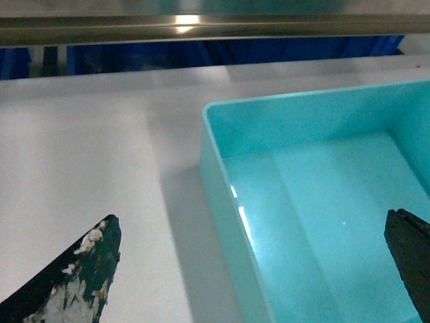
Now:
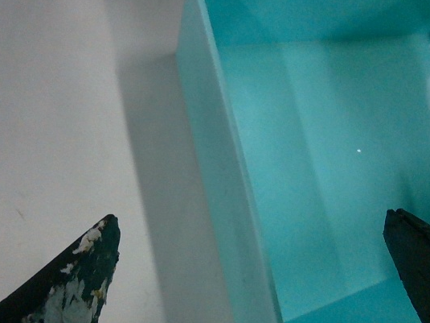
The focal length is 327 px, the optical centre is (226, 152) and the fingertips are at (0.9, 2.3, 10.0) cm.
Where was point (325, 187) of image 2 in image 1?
[320, 254]
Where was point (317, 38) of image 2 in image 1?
[298, 143]
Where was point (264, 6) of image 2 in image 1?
[255, 131]
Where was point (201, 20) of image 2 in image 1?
[212, 145]
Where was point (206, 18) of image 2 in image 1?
[215, 144]
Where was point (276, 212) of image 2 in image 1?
[282, 276]
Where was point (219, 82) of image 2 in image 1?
[226, 180]
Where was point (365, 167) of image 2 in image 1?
[351, 237]
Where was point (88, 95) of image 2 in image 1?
[141, 198]
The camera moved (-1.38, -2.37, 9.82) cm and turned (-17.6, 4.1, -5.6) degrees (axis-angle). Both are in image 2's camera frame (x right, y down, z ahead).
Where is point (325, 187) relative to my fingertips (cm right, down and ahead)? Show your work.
Same point in image 1: (320, 254)
Lens distortion: small
Without the rotation = (320, 254) rotated by (17.6, -4.1, 5.6) degrees = (286, 157)
Shift in x = 286 − 325 = -39 px
Pixels from centre = 286 − 226 = 60 px
Depth = (focal length × move right − pixels from centre × move ahead) / shift = (327 × (-1.38) − 60 × 9.82) / (-39) = (-451.26 − 589.2) / (-39) = -1040.46 / (-39) = 26.7 cm
Right of the camera = (x − centre x) × depth / focal length = (325 − 226) × 26.7 / 327 = 8.1 cm
Down from the camera = (y − centre y) × depth / focal length = (187 − 152) × 26.7 / 327 = 2.9 cm
From the fingertips = (right, down, depth) − fingertips = (8.1, 2.9, 26.7) − (0.9, 2.3, 10.0) = (7.2, 0.6, 16.7) cm
Between the fingers? no
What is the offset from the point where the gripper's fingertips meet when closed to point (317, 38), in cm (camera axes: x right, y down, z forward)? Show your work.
Same point in image 1: (298, 143)
Lens distortion: small
Without the rotation = (298, 143) rotated by (17.6, -4.1, 5.6) degrees = (283, 46)
Shift in x = 283 − 317 = -34 px
Pixels from centre = 283 − 226 = 57 px
Depth = (focal length × move right − pixels from centre × move ahead) / shift = (327 × (-1.38) − 57 × 9.82) / (-34) = (-451.26 − 559.74) / (-34) = -1011 / (-34) = 29.7 cm
Right of the camera = (x − centre x) × depth / focal length = (317 − 226) × 29.7 / 327 = 8.3 cm
Down from the camera = (y − centre y) × depth / focal length = (38 − 152) × 29.7 / 327 = -10.4 cm
From the fingertips = (right, down, depth) − fingertips = (8.3, -10.4, 29.7) − (0.9, 2.3, 10.0) = (7.4, -12.7, 19.7) cm
Between the fingers? no
